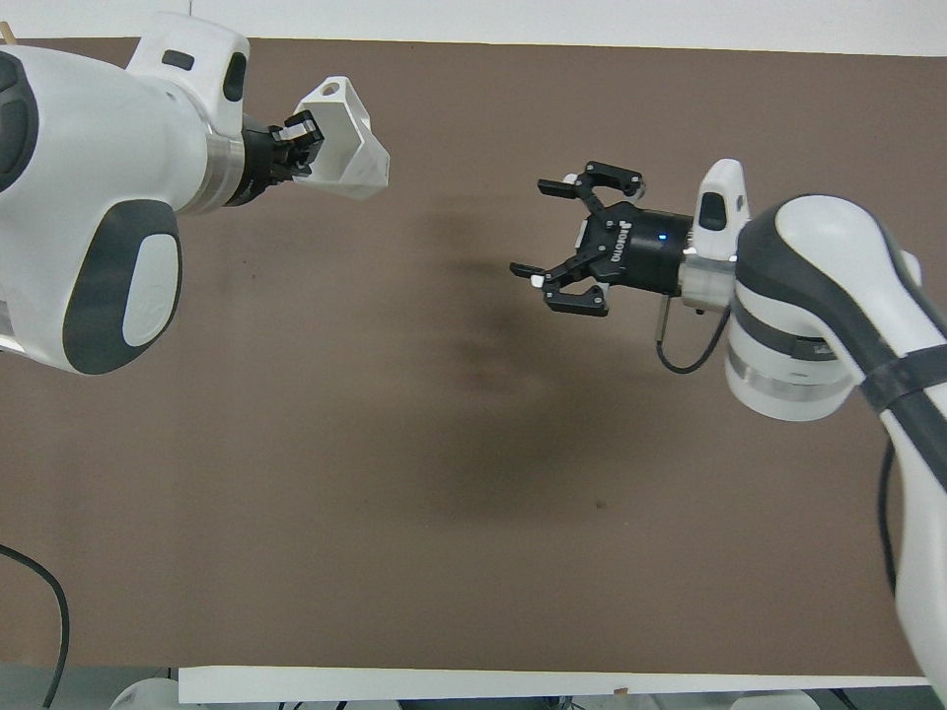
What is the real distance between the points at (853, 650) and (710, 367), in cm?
38.3
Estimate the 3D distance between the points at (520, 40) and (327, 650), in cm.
81.3
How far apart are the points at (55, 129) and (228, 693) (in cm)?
72.6
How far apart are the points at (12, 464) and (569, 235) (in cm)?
75.4
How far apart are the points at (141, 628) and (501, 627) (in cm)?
43.6
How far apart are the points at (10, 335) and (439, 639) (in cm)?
61.0
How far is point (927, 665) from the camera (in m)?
0.37
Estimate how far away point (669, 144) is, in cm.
87.6
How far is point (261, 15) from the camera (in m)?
0.89
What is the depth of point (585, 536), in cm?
83.9
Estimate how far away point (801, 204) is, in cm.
45.1
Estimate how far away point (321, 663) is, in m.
0.82
